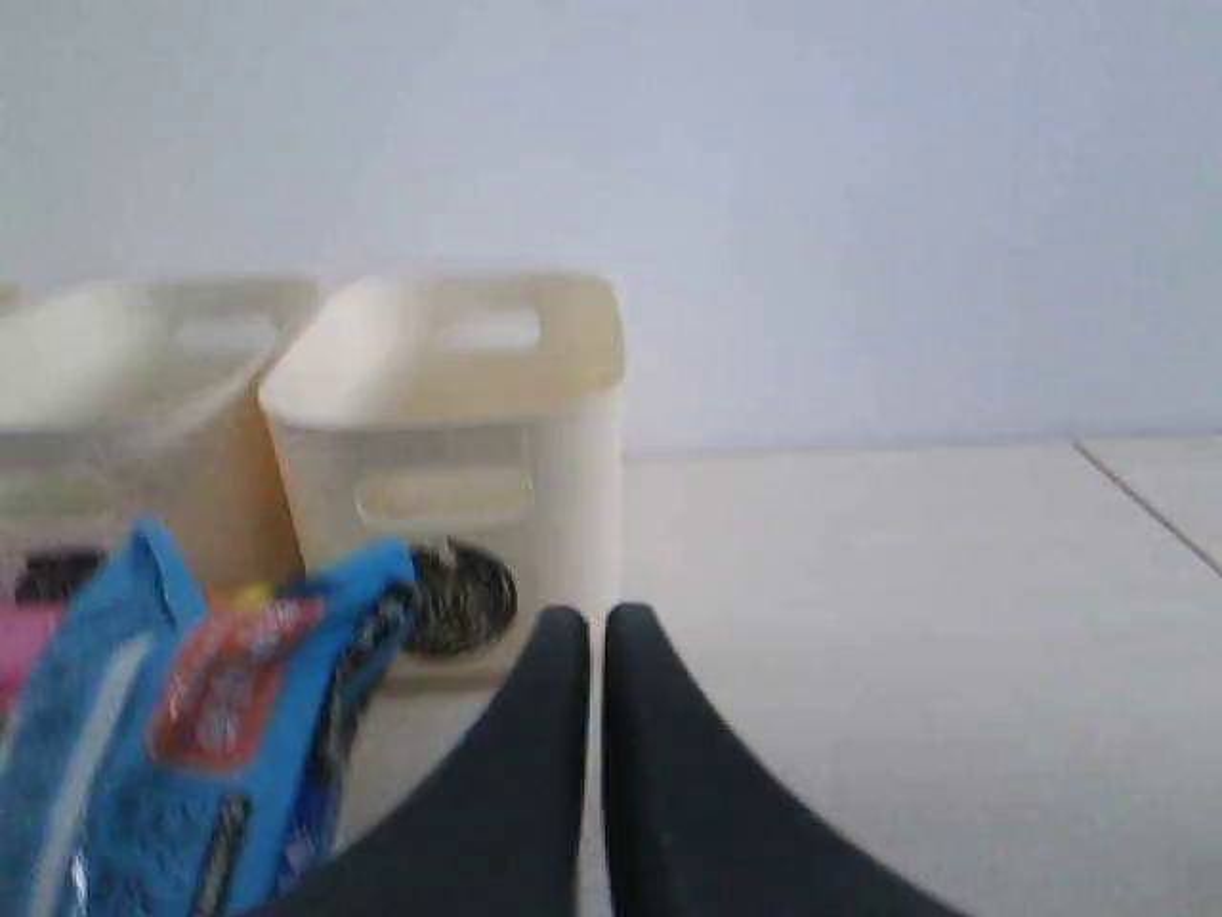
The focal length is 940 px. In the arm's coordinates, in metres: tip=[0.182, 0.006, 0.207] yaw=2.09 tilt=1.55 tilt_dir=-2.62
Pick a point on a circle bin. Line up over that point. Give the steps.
Circle bin: at (461, 440)
Spot straight below the gripper: below the picture
Error right in the picture ≈ -0.070 m
Error up in the picture ≈ 0.289 m
Picture right, in the arm's axes = (cos(yaw), sin(yaw)) = (cos(2.09), sin(2.09)) = (-0.496, 0.868)
Picture up, in the arm's axes = (-sin(yaw), cos(yaw)) = (-0.868, -0.496)
Move = error right · picture right + error up · picture up = -0.070 · (-0.496, 0.868) + 0.289 · (-0.868, -0.496) = (-0.216, -0.204) m
Goal = tip + move = (0.182, 0.006) + (-0.216, -0.204) = (-0.034, -0.198) m
Distance to move = √((-0.216)² + (-0.204)²) = 0.297 m
Lined up already (within 0.02 m)? 0.297 ≥ 0.02, so no
